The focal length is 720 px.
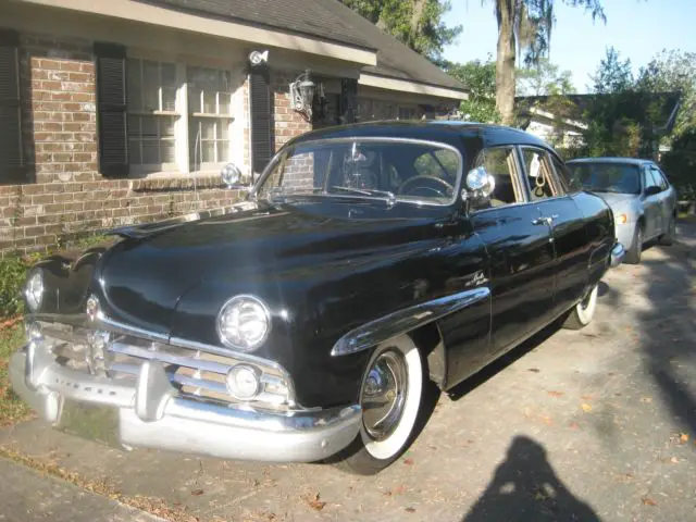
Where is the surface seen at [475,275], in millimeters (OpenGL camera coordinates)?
(731, -84, -4102)

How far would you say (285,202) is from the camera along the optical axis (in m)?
4.69

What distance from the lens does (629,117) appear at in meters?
22.7

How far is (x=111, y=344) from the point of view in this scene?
330 cm

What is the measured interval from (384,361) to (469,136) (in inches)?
68.7

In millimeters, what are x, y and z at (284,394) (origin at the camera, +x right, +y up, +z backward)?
(-270, -565, -3041)

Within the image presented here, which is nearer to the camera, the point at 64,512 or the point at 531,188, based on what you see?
the point at 64,512

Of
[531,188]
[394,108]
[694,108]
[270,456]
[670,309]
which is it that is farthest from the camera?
[694,108]

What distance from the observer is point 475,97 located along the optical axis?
2461cm

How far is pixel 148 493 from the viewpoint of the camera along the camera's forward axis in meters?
3.53

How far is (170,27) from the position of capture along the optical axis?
324 inches

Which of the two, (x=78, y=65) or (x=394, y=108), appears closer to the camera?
(x=78, y=65)

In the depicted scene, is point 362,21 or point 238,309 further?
point 362,21

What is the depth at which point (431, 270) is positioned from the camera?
377cm

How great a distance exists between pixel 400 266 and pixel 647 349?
337 cm

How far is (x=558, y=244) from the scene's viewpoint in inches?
207

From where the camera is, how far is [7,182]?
7.09 meters

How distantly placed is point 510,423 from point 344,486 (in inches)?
50.5

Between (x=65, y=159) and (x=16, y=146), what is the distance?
2.07 feet

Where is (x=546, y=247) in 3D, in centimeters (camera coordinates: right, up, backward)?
(139, 10, -503)

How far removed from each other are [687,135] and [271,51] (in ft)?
54.5

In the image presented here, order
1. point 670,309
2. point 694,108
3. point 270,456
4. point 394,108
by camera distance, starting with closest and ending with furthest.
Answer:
point 270,456, point 670,309, point 394,108, point 694,108

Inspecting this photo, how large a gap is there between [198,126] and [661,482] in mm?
7495
